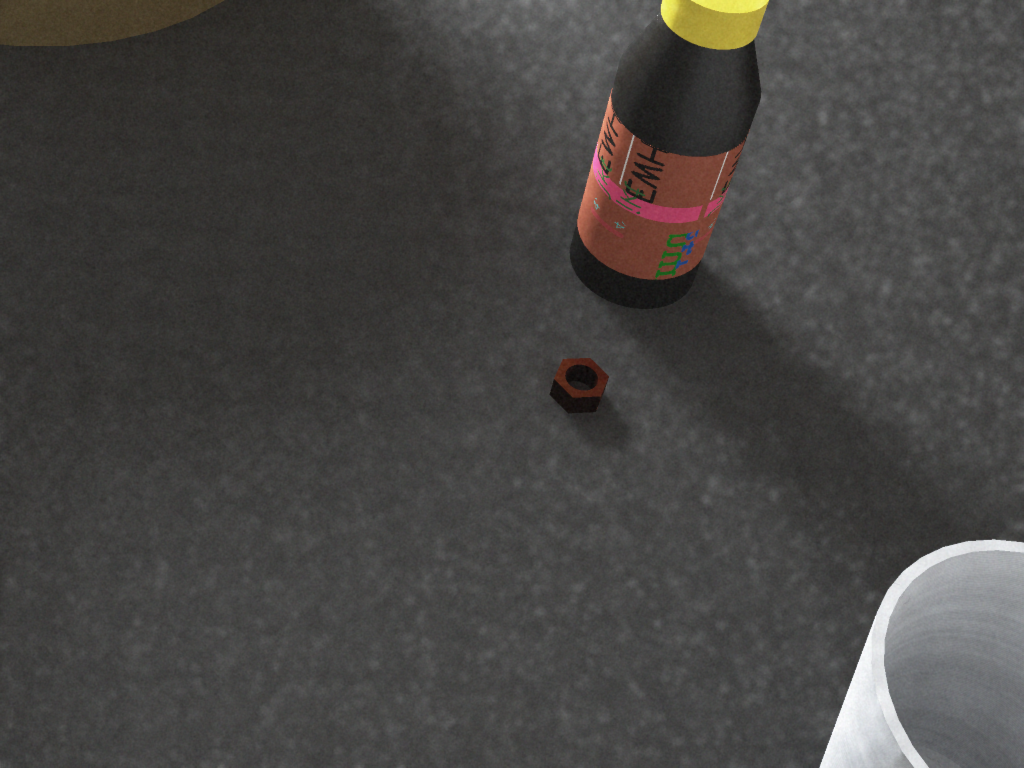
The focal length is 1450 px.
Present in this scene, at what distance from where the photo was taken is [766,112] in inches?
22.87

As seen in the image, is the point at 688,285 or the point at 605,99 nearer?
the point at 688,285

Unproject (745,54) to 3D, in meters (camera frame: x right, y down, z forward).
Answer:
(0.070, -0.099, 0.433)

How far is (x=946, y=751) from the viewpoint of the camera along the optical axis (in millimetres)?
403

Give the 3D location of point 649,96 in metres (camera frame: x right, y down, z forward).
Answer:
(0.042, -0.087, 0.438)

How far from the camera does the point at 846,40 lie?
621mm

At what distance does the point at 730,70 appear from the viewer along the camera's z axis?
1.416 feet

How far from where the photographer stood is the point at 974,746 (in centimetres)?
39.7

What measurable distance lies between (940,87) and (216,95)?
0.983 ft

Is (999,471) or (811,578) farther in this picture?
(999,471)

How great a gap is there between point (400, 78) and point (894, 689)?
301 mm

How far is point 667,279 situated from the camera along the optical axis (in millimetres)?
491

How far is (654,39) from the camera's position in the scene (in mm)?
435

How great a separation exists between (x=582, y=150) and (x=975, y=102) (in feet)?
0.591

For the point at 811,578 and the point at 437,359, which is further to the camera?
the point at 437,359

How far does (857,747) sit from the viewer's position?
1.110 feet

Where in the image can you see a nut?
[583, 375]

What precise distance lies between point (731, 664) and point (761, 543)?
0.045 meters
